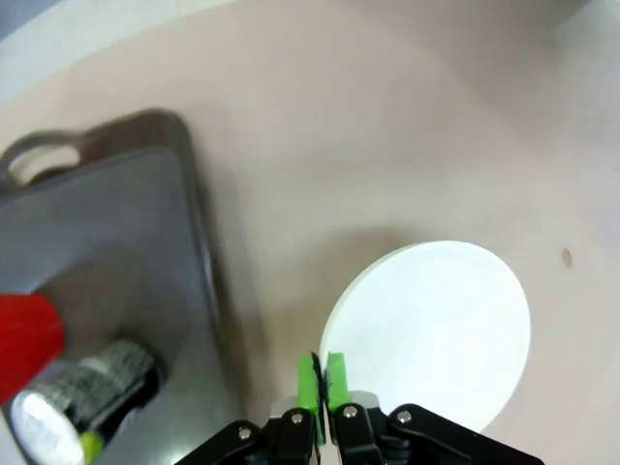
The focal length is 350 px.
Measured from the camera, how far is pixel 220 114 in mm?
218

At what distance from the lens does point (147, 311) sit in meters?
0.215

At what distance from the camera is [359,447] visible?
83 millimetres

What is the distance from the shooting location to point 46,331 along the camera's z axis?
8.16 inches

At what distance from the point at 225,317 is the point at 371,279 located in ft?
0.375

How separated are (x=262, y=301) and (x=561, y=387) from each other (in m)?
0.297

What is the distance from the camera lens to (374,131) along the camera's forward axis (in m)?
0.224

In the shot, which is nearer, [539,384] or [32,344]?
[32,344]

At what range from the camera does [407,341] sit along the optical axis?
0.169 metres

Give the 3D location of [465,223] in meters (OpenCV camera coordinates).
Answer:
(0.116, -0.012, 0.232)

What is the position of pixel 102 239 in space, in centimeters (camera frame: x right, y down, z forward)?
(-13.8, 0.0, 21.5)

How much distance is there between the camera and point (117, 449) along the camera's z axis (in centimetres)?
22.8

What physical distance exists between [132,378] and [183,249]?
91 millimetres

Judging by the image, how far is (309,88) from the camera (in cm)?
22.0

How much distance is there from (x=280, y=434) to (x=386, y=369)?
94 mm

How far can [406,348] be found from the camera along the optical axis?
0.170 metres

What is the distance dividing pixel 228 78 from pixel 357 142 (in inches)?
3.85

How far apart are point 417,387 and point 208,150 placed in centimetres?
19.1

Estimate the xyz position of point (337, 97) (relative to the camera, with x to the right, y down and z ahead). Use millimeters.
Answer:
(23, -95, 221)
